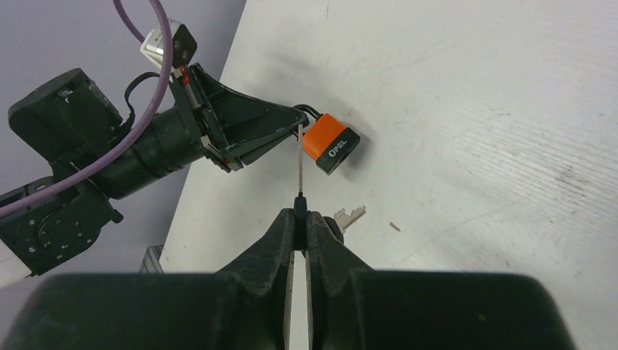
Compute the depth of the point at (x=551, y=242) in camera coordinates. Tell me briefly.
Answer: 21.1 cm from the camera.
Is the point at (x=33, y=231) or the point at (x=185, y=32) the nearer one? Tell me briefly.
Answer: The closer one is the point at (x=33, y=231).
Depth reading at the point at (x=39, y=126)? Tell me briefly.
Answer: The point at (x=39, y=126) sits about 25.8 cm away.
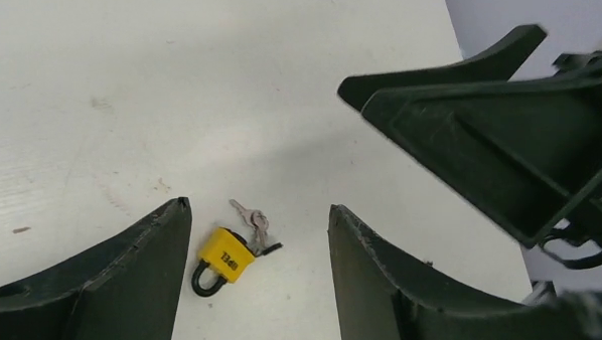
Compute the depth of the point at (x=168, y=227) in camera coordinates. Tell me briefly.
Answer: 12.1 cm from the camera.
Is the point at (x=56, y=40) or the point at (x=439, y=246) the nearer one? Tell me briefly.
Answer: The closer one is the point at (x=56, y=40).
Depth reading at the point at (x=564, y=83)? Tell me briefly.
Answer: The point at (x=564, y=83) sits about 15.9 cm away.
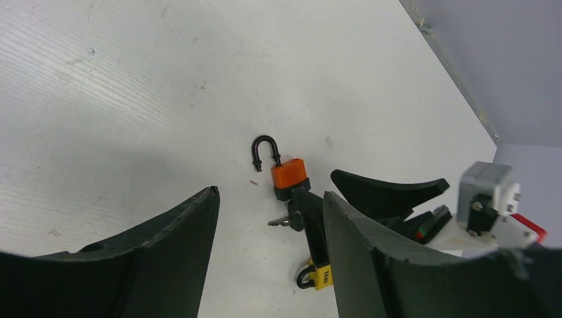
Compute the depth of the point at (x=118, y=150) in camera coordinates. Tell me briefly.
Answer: 25.7 cm from the camera.
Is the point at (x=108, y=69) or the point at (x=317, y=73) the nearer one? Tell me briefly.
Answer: The closer one is the point at (x=108, y=69).
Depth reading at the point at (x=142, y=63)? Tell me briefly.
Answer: The point at (x=142, y=63) sits about 25.7 cm away.
